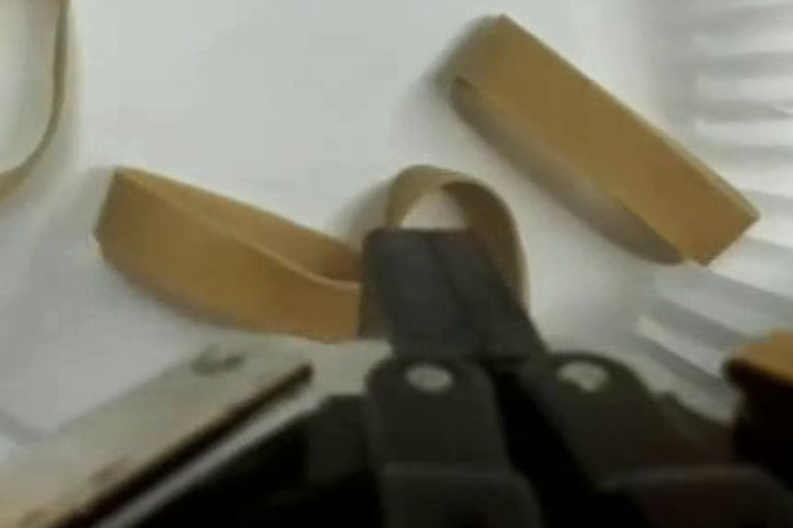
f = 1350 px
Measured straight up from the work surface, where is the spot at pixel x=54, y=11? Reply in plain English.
It's 0.0 cm up.
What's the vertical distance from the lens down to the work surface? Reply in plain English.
The camera is at 23.5 cm.
